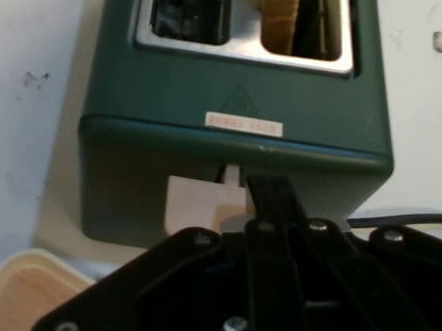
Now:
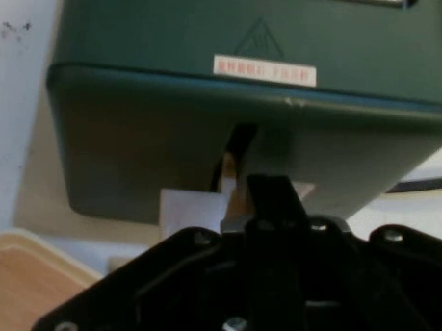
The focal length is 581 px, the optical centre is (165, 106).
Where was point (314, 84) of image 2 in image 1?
[280, 135]
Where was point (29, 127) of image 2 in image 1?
[46, 163]
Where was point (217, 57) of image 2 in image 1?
[208, 113]
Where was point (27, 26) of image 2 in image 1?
[46, 76]
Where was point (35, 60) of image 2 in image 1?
[52, 105]
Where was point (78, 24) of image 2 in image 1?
[103, 86]
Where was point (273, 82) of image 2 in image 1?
[250, 133]
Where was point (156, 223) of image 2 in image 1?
hidden
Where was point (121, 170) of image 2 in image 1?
[130, 200]
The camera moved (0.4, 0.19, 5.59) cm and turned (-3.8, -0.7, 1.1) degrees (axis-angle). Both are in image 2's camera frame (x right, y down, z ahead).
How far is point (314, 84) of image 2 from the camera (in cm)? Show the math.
Match in image 1: (280, 135)
Lens distortion: small
With the camera's turn undone = (280, 135) rotated by (3.8, 0.7, -1.1) degrees = (287, 94)
Shift in x = 287 - 314 = -27 px
Pixels from centre = 287 - 165 = 122 px
Depth = (focal length * move right - pixels from centre * move ahead) / shift = (581 * 0.4 - 122 * 5.59) / (-27) = (232.4 - 681.98) / (-27) = -449.58 / (-27) = 16.7 cm
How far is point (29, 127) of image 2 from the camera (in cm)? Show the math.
Match in image 1: (46, 163)
Lens distortion: small
With the camera's turn undone = (46, 163) rotated by (3.8, 0.7, -1.1) degrees = (55, 126)
Shift in x = 55 - 29 = 26 px
Pixels from centre = 55 - 165 = -110 px
Depth = (focal length * move right - pixels from centre * move ahead) / shift = (581 * 0.4 - (-110) * 5.59) / 26 = (232.4 - (-614.9)) / 26 = 847.3 / 26 = 32.6 cm
